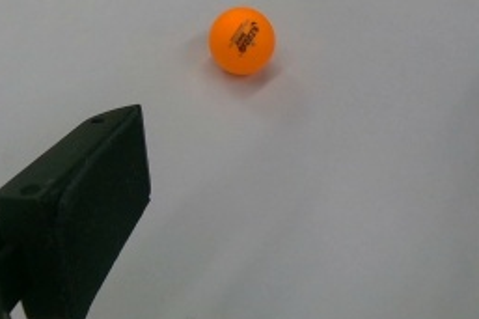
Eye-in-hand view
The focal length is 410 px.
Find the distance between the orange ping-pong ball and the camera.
Approximately 229 millimetres

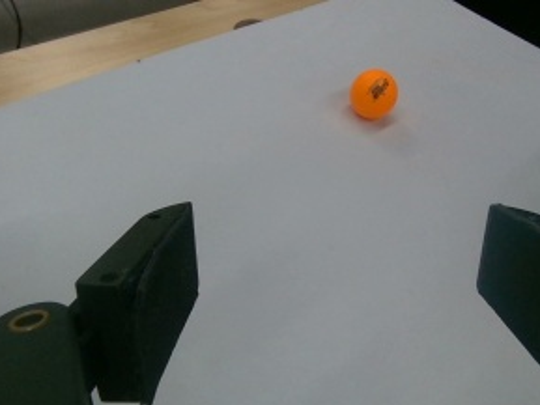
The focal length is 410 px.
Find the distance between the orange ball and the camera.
Approximately 327 millimetres

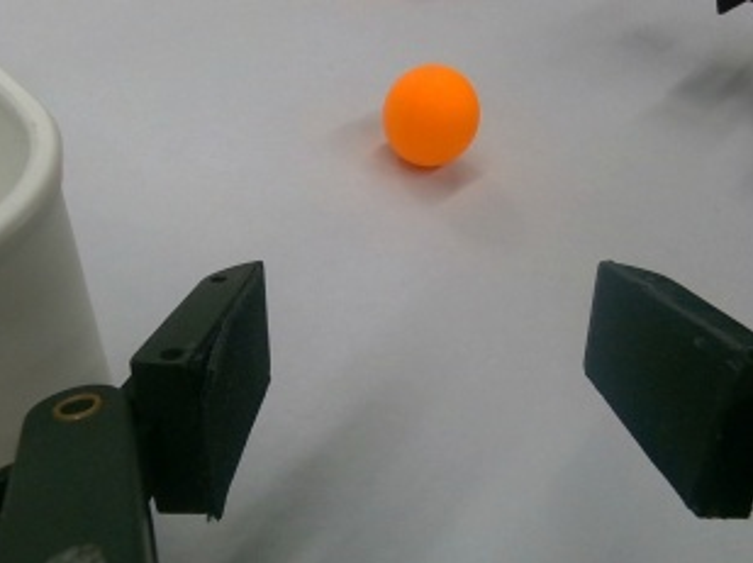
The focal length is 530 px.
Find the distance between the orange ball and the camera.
Approximately 206 millimetres

